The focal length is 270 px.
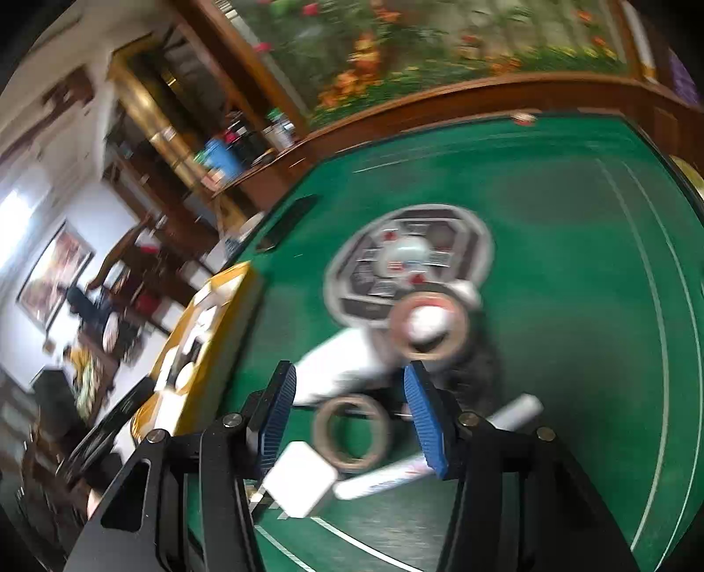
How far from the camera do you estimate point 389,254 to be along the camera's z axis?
0.31 m

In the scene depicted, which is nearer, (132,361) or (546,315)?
(546,315)

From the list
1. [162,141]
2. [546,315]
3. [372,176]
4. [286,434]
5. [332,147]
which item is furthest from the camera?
[162,141]

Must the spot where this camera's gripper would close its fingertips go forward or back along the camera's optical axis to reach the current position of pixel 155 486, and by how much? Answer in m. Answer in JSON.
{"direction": "back", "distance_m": 0.087}

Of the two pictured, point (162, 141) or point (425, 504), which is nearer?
point (425, 504)

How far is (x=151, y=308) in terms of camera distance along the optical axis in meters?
3.25

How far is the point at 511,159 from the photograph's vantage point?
0.31m

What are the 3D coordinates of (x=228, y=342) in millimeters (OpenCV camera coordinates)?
(-155, 58, 315)

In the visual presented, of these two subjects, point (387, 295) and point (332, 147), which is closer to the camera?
point (387, 295)

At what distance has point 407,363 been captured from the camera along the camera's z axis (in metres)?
0.16

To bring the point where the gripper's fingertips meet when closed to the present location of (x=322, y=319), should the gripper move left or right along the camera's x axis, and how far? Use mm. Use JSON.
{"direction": "left", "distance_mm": 32}

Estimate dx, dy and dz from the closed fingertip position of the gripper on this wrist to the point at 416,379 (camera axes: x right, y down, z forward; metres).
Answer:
(0.025, -0.004, -0.029)

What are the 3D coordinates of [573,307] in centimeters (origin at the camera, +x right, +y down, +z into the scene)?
(17.4, 0.8, 16.0)

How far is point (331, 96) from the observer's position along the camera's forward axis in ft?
3.69

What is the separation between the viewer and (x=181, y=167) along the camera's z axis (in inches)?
73.20

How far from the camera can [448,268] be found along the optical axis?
25.1 cm

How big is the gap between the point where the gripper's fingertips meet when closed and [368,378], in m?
0.04

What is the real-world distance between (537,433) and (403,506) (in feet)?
0.41

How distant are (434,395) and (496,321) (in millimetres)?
135

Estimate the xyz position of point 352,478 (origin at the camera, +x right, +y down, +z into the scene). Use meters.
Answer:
(0.001, 0.124, 0.155)

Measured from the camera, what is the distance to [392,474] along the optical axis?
14.4cm

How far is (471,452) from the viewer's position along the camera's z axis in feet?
0.20

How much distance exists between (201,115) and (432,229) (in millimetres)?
2384

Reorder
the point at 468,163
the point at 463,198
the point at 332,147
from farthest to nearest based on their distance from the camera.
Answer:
the point at 332,147, the point at 468,163, the point at 463,198

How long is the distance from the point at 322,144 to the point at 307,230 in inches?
45.18

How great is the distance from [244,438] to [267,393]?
2.1cm

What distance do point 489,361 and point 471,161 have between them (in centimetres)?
32.8
